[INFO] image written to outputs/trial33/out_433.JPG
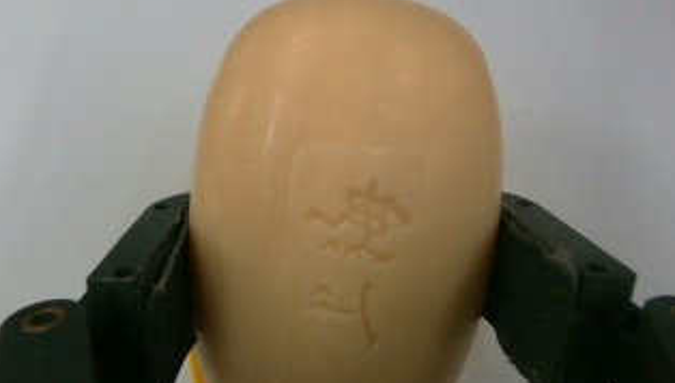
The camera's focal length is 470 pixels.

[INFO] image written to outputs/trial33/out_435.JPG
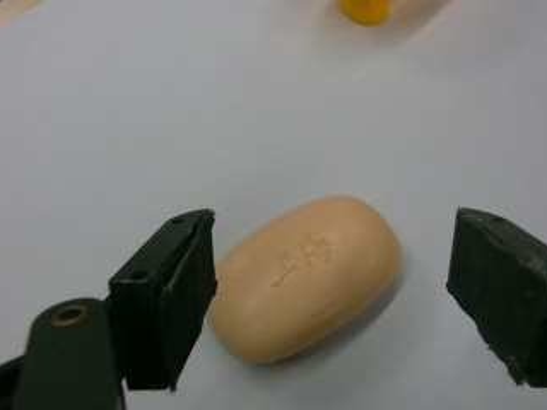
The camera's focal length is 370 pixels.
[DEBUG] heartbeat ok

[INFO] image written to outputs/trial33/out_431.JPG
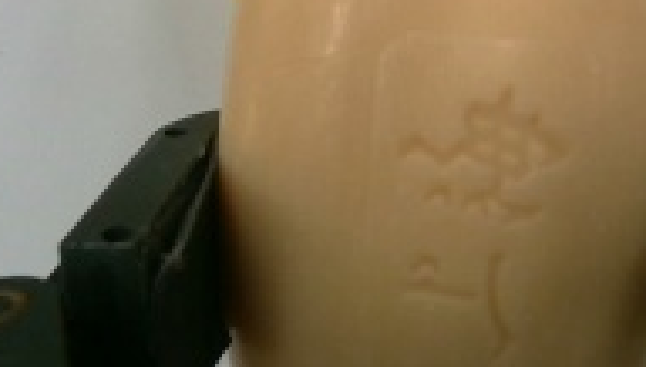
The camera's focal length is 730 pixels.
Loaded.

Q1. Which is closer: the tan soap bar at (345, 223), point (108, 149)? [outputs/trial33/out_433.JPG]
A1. the tan soap bar at (345, 223)

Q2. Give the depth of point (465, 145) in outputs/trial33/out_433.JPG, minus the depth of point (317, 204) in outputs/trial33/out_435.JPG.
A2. -3.9 inches

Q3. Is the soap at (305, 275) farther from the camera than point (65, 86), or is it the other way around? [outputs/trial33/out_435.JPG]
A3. point (65, 86)

